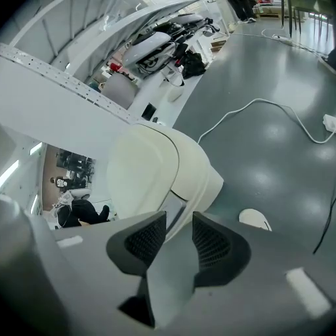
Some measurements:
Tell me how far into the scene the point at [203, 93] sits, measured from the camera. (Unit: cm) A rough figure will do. 63
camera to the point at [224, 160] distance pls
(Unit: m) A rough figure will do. 0.44
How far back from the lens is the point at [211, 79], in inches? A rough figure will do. 24
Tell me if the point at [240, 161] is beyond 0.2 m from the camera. Yes
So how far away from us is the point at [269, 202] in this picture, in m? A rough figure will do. 0.27
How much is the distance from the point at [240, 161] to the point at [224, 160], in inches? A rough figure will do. 3
